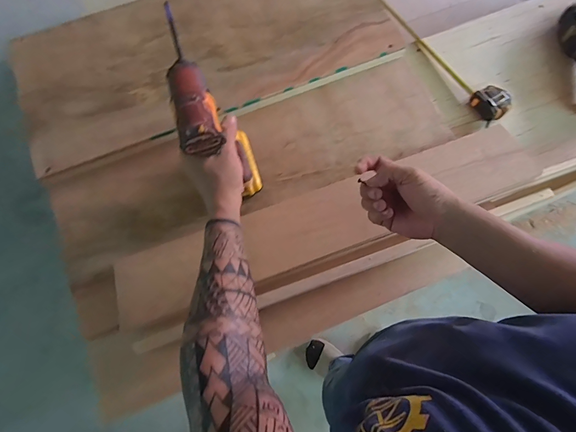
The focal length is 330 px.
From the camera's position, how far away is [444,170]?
592 mm

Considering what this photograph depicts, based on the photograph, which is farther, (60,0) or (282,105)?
(60,0)

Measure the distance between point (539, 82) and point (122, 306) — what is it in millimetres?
907

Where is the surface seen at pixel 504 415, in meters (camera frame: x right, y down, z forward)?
(0.137, 0.126, 0.195)

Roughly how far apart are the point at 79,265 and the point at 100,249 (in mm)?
42

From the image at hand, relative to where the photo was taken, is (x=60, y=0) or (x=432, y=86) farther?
(x=60, y=0)

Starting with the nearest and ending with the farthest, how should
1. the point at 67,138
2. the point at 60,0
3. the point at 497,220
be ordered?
the point at 497,220 → the point at 67,138 → the point at 60,0

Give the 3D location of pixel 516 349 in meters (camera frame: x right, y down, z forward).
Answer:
(0.190, 0.111, 0.259)

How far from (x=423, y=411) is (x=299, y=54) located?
65.8cm

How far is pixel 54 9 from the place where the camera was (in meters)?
1.944

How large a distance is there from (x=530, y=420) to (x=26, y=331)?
2.028 meters

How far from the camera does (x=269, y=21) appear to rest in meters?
0.709

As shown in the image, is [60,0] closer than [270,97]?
No

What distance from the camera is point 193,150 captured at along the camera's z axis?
1.389ft

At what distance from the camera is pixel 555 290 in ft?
1.207

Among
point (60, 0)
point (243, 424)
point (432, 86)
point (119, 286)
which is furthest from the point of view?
point (60, 0)

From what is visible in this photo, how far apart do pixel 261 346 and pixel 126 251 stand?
33.2cm

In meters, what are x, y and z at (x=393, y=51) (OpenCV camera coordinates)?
(0.211, -0.325, 0.663)

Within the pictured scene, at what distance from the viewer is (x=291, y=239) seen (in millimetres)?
563

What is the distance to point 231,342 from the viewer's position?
34.9 cm

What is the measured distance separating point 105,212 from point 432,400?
0.606 meters

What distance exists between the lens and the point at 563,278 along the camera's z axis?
1.179 feet

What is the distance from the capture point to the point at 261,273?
53.7 cm
